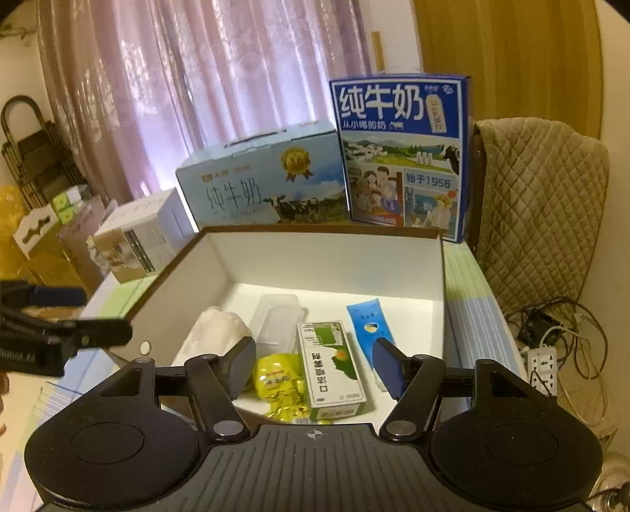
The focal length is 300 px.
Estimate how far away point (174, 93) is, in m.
1.109
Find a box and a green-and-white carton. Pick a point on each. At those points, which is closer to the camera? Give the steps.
Box: pixel (285, 177), depth ≈ 45.2 cm
Green-and-white carton: pixel (333, 381), depth ≈ 28.0 cm
Depths: 28.0 < 45.2
Closer: green-and-white carton
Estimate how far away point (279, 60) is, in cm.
106.0
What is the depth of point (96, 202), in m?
1.103
